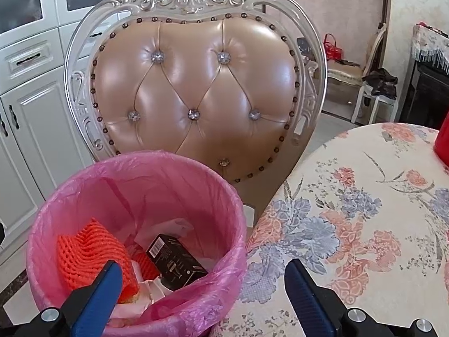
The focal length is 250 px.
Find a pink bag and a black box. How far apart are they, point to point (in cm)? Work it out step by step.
Pink bag: pixel (103, 175), depth ≈ 32.1 cm
Black box: pixel (177, 261), depth ≈ 32.8 cm
Difference across the image ≈ 15.2 cm
Depth difference = 32.8 - 32.1 = 0.7 cm
Total distance = √(difference across the image² + depth difference²) = √(15.2² + 0.7²) = 15.2 cm
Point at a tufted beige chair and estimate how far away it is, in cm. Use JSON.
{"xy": [197, 92], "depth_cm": 44.7}
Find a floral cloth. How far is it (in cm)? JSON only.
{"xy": [387, 257], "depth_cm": 24.3}
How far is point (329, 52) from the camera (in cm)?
282.8
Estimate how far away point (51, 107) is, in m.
1.063
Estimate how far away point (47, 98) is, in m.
1.022
